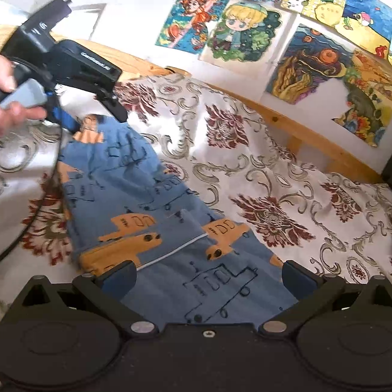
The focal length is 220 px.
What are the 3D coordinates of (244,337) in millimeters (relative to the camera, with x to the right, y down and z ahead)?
(12, 36, 48)

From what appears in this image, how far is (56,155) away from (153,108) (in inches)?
10.28

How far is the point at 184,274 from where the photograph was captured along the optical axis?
195 millimetres

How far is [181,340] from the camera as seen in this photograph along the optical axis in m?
0.048

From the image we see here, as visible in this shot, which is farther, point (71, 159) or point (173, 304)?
point (71, 159)

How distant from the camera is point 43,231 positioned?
164mm

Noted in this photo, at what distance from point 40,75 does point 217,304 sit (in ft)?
0.937

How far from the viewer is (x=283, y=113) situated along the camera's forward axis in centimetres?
80.2

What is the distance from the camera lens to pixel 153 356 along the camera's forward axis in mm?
42

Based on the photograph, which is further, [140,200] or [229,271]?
[140,200]

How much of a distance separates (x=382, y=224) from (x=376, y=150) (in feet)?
1.454

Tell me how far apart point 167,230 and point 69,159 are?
0.159 meters

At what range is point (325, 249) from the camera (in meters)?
0.349

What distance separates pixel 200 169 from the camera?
1.473 feet

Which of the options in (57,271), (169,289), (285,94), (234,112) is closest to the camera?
(57,271)

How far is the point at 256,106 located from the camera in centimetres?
77.3

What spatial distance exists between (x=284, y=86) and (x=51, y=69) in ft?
2.733

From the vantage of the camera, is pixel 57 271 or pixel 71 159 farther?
pixel 71 159

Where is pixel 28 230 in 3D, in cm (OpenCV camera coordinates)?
(-14.8, 2.7, 15.7)

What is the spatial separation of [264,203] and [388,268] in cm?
32.7

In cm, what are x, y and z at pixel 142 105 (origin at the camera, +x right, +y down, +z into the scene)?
(-10.9, -18.2, 41.9)

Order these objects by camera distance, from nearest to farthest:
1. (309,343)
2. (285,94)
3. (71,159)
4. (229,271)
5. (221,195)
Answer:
(309,343), (229,271), (71,159), (221,195), (285,94)

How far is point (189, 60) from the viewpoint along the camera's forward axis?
2.799 feet
